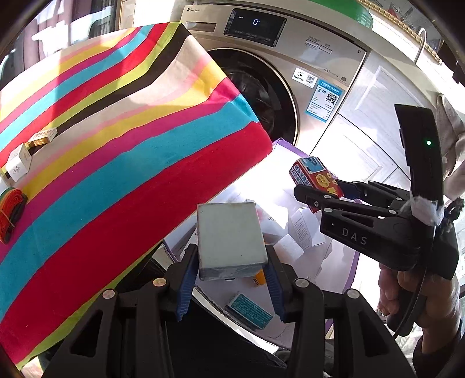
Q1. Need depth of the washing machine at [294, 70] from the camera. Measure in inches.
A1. 13.2 inches

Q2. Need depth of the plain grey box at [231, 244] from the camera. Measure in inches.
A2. 4.0 inches

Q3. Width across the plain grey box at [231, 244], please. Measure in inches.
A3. 1.5 inches

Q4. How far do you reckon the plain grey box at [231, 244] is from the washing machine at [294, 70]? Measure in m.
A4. 0.450 meters

